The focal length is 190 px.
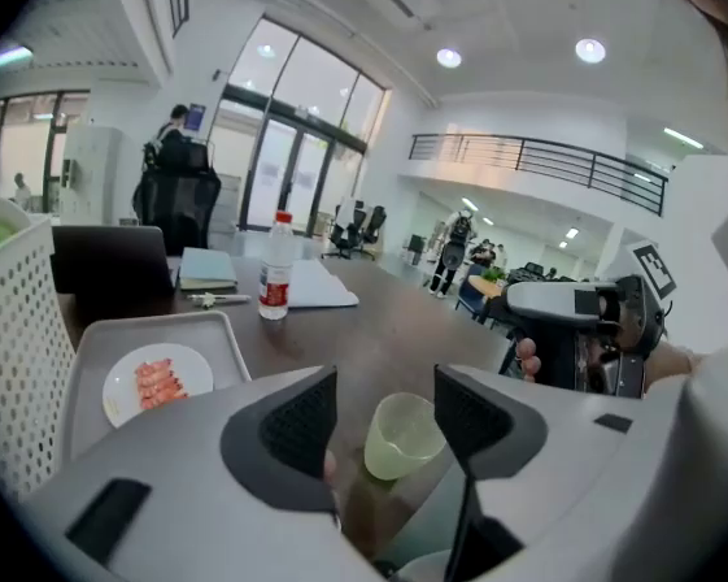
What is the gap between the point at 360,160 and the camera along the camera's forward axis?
425.2 cm

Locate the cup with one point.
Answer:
(404, 434)

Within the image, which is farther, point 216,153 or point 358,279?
point 216,153

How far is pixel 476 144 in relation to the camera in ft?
10.732

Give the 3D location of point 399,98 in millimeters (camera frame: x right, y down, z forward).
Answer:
(764, -4796, 3508)

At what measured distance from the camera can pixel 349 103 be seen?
331.7 centimetres

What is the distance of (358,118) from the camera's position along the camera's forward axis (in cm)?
363.0

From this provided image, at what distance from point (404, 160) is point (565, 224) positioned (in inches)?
168.69

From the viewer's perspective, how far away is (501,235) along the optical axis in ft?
14.279

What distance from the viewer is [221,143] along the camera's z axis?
2.497 meters

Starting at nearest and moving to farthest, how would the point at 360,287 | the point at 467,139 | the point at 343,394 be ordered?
1. the point at 343,394
2. the point at 360,287
3. the point at 467,139

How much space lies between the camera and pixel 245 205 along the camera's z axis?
333.1cm

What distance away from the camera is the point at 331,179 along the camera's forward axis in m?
4.119

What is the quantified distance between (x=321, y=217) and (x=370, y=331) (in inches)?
176.92

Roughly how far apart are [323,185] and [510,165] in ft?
13.450

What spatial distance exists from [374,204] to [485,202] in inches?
113.24

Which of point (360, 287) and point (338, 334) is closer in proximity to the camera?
point (338, 334)

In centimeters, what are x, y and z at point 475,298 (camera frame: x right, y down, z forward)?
(122.9, 9.8, 197.1)
